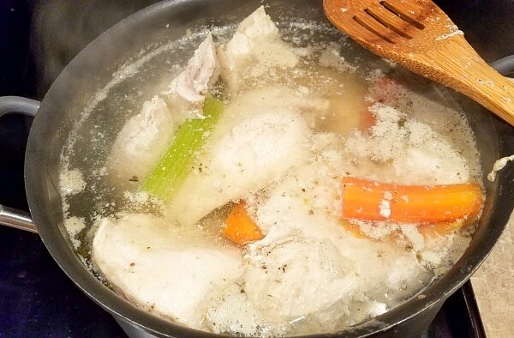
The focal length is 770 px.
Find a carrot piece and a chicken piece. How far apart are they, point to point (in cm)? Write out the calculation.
Carrot piece: pixel (409, 201), depth ≈ 44.3 cm
Chicken piece: pixel (246, 151), depth ≈ 46.5 cm
Gap across the image ≈ 9.9 cm
Depth gap = 46.5 − 44.3 = 2.2 cm
Straight-line distance = √(gap across the image² + depth gap²) = √(9.9² + 2.2²) = 10.1 cm
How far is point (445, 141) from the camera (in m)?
0.482
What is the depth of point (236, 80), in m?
0.516
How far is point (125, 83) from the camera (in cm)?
53.0
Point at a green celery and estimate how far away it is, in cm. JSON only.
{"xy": [182, 153], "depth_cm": 47.1}
